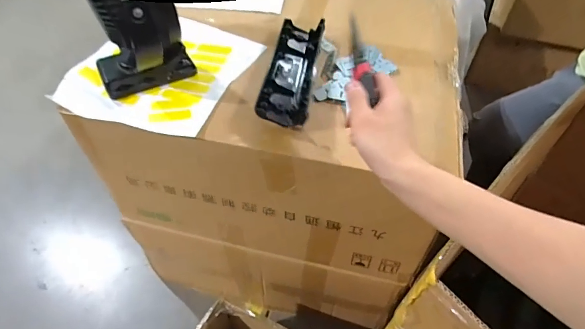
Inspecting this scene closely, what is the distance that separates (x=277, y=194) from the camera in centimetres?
55.7

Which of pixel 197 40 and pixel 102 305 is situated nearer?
pixel 197 40

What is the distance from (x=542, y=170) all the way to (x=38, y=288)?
1.161 metres

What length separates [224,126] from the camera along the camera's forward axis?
0.514 meters

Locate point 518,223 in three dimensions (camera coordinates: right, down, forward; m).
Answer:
(0.176, 0.046, 0.298)

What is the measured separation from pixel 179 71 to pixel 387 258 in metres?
0.431

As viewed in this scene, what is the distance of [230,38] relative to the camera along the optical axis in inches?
25.79

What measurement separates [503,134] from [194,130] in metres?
0.586

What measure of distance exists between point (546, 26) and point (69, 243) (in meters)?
1.508

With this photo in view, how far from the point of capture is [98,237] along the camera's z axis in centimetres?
98.1

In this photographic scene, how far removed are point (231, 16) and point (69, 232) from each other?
710mm

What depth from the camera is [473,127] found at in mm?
793

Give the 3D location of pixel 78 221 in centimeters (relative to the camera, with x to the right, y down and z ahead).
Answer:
(-56.2, 15.1, 100.6)

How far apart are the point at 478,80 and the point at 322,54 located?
3.285 feet

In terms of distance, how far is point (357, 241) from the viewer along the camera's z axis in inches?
23.39

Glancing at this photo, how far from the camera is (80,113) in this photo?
0.524 metres

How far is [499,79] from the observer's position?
53.11 inches

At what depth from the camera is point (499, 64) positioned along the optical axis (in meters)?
1.320

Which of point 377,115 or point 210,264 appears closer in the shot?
point 377,115

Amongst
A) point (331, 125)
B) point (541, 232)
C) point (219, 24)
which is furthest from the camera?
point (219, 24)

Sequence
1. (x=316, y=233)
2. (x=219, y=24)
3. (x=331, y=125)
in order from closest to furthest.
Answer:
(x=331, y=125), (x=316, y=233), (x=219, y=24)

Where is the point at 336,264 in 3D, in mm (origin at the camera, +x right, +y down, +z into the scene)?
(77, 173, 665)

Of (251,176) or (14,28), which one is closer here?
(251,176)
